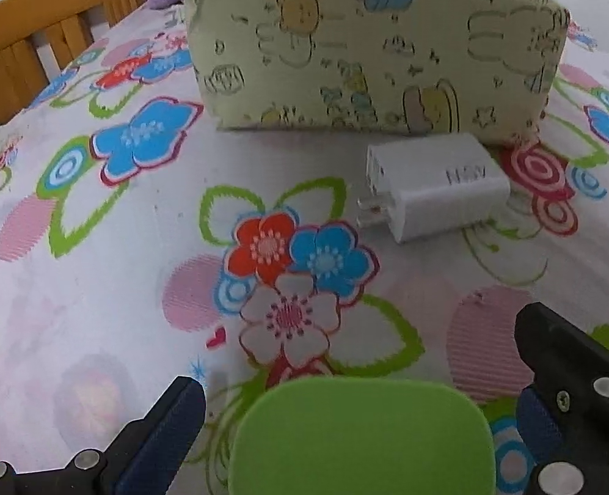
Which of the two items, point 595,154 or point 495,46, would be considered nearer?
point 495,46

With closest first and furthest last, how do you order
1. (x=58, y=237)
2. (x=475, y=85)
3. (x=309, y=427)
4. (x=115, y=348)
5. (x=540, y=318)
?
(x=540, y=318) < (x=309, y=427) < (x=115, y=348) < (x=475, y=85) < (x=58, y=237)

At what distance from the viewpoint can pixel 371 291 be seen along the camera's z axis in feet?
0.501

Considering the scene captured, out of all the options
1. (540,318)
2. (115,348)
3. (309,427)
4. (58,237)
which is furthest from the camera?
(58,237)

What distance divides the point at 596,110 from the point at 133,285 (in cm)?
36.3

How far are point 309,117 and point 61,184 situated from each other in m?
0.176

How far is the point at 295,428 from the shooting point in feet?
0.383

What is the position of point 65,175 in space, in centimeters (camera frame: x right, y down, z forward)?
(-17.2, -5.3, 22.5)

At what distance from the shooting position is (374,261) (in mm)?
161

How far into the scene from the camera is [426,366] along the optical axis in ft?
0.430

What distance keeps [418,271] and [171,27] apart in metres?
0.416

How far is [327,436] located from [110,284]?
12.4 centimetres

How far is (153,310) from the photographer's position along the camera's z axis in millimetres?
157

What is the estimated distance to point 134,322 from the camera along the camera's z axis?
0.154 m

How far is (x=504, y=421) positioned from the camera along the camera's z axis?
4.50 inches

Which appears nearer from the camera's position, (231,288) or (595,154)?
(231,288)

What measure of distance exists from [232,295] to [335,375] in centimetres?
5.6

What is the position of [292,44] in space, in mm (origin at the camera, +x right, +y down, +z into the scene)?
(-9, -101, 168)

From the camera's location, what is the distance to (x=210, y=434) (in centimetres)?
12.4

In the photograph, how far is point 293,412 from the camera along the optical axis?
0.120m

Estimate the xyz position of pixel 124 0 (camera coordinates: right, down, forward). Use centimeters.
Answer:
(-32.1, -41.7, 48.1)

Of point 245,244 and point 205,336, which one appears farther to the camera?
point 245,244

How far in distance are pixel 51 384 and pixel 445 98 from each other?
241mm
